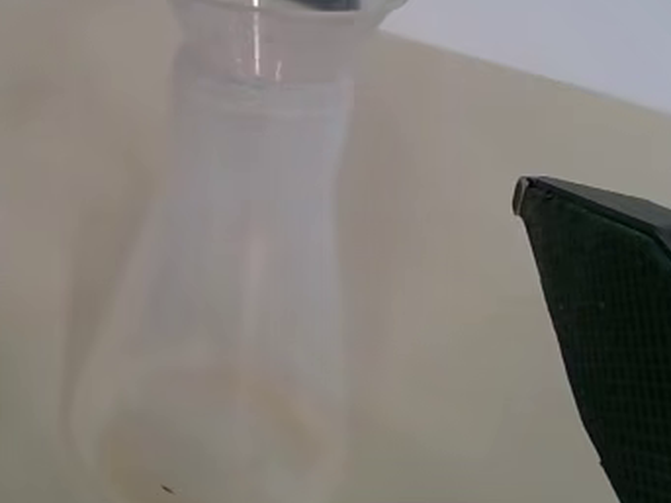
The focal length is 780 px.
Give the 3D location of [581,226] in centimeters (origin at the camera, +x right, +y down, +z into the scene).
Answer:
(2.7, -0.3, 9.0)

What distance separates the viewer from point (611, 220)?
8.5 cm

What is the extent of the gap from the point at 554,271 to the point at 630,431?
0.022m

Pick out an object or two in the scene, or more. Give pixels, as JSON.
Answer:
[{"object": "clear conical bottle", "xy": [233, 288]}]

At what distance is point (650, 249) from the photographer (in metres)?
0.078

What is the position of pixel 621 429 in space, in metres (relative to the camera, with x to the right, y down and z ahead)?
(0.028, 0.017, 0.083)

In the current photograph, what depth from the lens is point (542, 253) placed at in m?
0.101

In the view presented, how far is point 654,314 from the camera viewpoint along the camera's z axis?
0.253 feet

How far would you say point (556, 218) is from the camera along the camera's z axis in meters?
0.096

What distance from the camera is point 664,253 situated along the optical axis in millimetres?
77

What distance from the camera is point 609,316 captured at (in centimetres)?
8.4

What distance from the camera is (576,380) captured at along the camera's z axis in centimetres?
9.2
